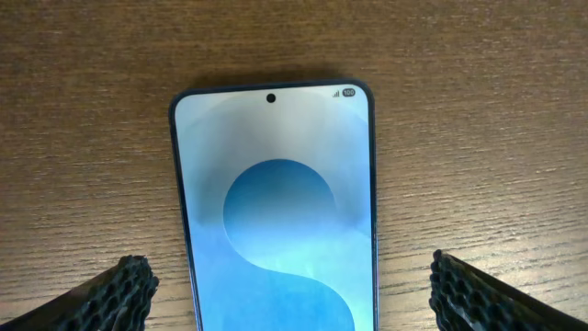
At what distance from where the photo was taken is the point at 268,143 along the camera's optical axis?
0.371ft

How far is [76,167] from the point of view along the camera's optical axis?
0.121 metres

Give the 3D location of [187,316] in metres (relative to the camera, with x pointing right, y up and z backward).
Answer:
(-0.048, -0.068, -0.134)

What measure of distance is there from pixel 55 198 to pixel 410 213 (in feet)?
0.496

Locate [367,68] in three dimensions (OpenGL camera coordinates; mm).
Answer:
(29, 40, -121)

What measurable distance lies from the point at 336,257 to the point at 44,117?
130mm

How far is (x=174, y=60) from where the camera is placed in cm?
11.7

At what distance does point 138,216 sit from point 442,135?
134 mm

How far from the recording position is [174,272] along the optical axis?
13.1cm

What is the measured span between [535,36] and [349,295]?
0.436 feet

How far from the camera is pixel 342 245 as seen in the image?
0.396 feet

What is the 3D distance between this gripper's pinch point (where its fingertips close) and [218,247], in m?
0.038

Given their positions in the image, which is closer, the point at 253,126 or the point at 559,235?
the point at 253,126

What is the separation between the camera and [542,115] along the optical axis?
0.128 metres

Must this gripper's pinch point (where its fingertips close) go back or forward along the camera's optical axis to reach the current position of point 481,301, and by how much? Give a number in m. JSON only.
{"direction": "back", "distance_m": 0.023}

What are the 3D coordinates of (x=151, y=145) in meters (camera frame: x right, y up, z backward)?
(-0.059, 0.008, -0.121)

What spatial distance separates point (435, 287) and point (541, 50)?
10.9cm

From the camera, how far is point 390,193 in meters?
0.130

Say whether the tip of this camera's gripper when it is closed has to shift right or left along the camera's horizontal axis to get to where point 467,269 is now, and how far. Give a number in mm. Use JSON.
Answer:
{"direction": "right", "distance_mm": 47}

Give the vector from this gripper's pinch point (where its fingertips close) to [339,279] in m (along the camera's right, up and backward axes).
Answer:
(0.020, -0.013, -0.028)

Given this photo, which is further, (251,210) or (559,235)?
(559,235)

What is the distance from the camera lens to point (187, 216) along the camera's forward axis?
0.117m

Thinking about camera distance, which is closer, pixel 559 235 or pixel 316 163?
pixel 316 163

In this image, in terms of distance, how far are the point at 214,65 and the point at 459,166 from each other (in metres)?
0.112

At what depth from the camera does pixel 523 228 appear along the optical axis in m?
0.136
